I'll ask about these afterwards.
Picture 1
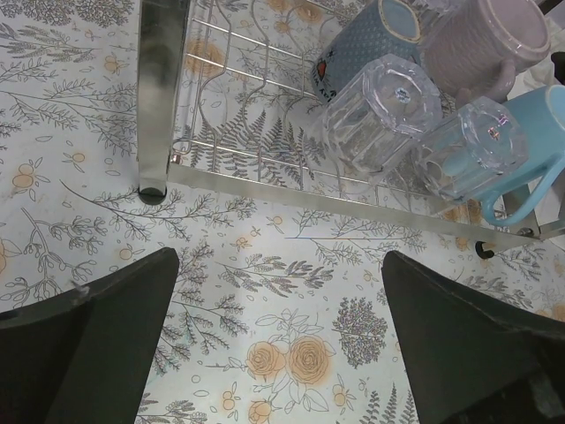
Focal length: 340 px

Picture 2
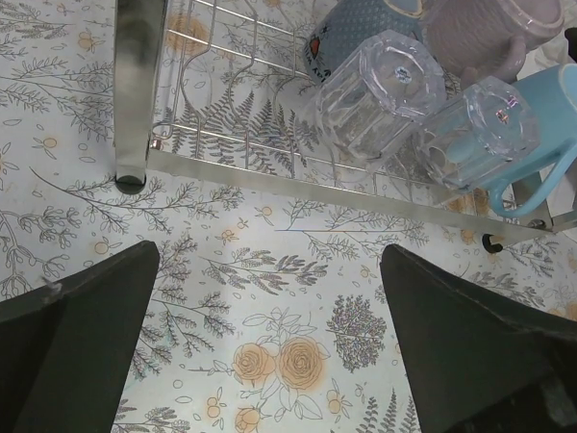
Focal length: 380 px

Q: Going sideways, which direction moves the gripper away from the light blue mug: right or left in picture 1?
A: left
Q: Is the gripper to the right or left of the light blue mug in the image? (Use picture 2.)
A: left
